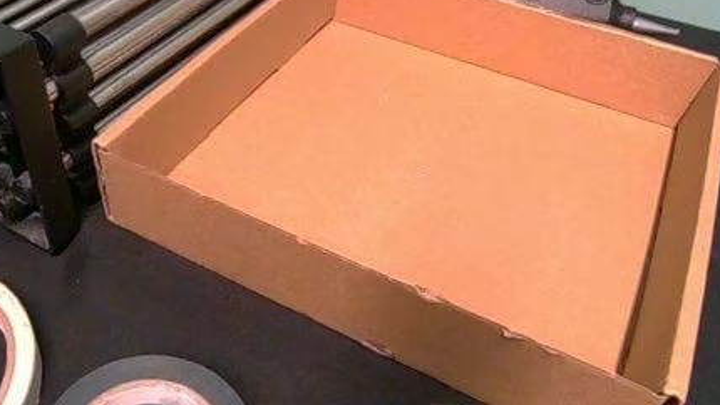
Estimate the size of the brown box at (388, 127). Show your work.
Physical span ≈ 20.3 cm
Opposite edges: (212, 43), (704, 279)
Apparent span = √((704 − 212)² + (279 − 43)²) = 546 px
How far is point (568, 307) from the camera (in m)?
0.24
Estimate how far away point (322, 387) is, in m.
0.21
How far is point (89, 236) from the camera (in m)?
0.26
